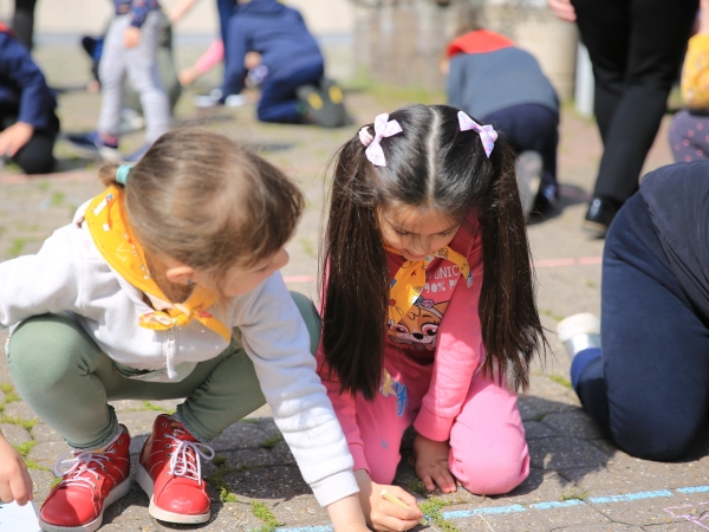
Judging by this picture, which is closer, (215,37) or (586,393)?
(586,393)

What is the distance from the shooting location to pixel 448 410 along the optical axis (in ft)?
7.38

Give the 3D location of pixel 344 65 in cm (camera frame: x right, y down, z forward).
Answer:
(-13, -265, 1144)

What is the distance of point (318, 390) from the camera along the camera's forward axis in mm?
1910

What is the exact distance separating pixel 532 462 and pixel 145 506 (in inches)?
40.2

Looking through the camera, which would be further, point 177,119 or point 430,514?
point 177,119

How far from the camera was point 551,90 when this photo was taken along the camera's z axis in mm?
4811

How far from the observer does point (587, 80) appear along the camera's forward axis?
790cm

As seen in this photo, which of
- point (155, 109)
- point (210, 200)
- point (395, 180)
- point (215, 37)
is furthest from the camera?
point (215, 37)

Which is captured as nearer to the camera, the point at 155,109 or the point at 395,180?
the point at 395,180

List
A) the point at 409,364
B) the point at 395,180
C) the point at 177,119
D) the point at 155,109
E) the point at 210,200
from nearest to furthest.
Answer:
the point at 210,200, the point at 395,180, the point at 409,364, the point at 155,109, the point at 177,119

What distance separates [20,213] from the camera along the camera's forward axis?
4.70 meters

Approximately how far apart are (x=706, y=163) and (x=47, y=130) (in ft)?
14.0

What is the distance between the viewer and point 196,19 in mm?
16400

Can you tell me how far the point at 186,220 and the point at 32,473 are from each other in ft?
3.12

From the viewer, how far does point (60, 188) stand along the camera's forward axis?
17.1 feet

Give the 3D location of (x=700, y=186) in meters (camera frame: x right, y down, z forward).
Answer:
(0.96, -0.22, 2.39)

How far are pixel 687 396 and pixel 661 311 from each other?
0.24 metres

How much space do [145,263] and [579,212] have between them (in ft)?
11.8

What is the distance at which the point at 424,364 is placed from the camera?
2457mm

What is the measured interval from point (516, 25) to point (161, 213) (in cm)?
753

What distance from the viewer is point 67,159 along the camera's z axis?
6060 mm

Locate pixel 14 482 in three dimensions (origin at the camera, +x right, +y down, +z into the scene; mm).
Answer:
(-648, 414, 1657)
